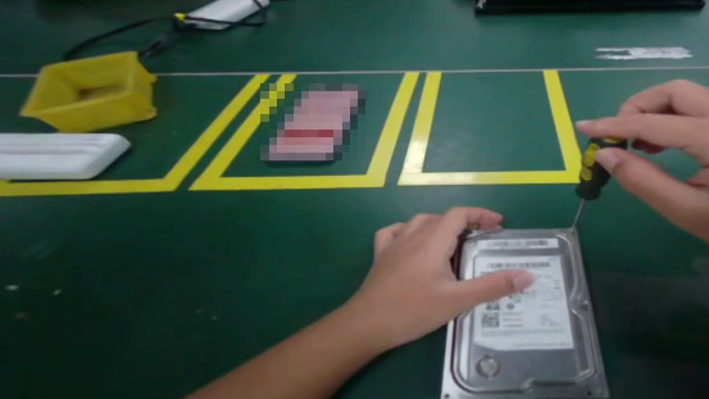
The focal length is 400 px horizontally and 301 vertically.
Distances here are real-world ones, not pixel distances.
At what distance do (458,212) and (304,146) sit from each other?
0.239m

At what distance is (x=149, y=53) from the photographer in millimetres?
735

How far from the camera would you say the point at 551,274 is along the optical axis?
29.3 cm

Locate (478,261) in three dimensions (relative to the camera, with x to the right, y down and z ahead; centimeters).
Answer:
(9.4, 6.6, 32.1)

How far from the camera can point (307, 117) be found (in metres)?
0.533

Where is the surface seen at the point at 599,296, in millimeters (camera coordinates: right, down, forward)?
(187, 107, 300)

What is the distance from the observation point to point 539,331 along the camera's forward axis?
27.5cm

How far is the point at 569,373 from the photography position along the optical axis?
256 mm

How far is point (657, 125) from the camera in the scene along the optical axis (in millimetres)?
148

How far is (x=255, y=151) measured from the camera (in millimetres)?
510

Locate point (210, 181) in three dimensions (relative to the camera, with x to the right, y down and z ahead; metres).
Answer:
(-0.138, -0.030, 0.497)

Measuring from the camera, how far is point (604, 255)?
0.313 metres

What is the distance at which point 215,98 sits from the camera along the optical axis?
0.610 metres
